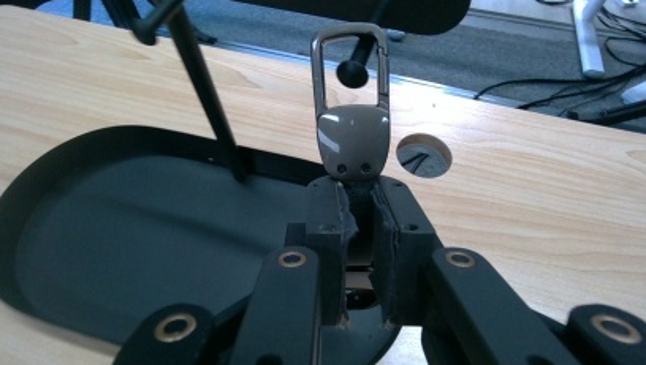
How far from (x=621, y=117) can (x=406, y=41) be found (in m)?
0.85

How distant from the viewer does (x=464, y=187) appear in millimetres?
291

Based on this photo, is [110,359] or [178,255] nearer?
[110,359]

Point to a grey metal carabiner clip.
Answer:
[353, 106]

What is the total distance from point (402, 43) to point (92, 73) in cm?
134.9

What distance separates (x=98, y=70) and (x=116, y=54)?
2.8 centimetres

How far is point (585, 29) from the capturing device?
1446 millimetres

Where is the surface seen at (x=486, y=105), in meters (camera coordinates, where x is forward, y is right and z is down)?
(0.346, 0.166, -0.079)

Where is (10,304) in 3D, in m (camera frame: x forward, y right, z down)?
(0.212, -0.193, 0.075)

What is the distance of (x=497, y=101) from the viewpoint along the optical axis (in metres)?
1.30

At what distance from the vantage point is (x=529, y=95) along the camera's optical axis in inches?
52.02

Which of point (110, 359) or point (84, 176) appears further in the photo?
point (84, 176)

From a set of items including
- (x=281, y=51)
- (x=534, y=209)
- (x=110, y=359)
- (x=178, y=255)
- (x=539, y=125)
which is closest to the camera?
(x=110, y=359)

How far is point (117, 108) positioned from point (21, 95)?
0.334 ft

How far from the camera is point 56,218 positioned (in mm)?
271

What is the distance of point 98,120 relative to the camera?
1.083ft

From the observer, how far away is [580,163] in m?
0.31

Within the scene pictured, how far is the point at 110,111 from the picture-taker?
1.105 feet
